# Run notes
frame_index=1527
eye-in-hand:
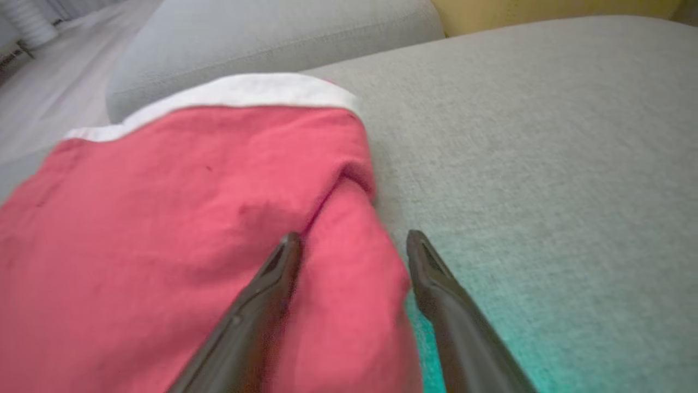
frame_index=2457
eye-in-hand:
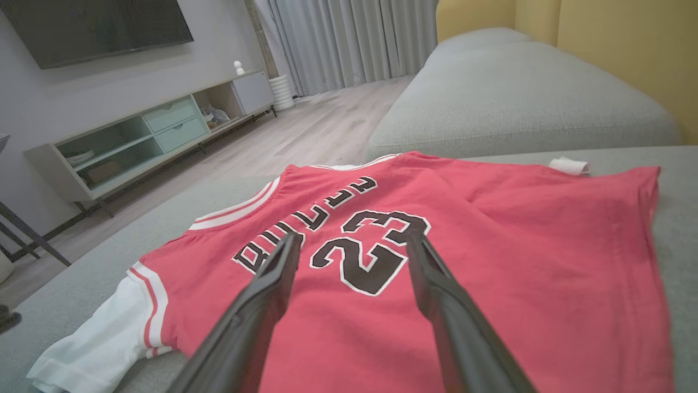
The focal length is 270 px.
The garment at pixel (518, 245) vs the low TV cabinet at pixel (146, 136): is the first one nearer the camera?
yes
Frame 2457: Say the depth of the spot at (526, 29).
~162.8 cm
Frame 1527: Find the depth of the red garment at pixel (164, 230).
~10.3 cm
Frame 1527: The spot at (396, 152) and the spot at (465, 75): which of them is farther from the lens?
the spot at (465, 75)
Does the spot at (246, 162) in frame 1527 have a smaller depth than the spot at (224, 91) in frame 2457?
yes
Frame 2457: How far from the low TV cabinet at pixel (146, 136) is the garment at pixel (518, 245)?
~232.0 cm
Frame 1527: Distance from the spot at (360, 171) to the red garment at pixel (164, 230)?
~8.0 cm
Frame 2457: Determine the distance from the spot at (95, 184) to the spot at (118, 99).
~64.2 cm
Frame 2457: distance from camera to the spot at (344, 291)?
~19.5 cm
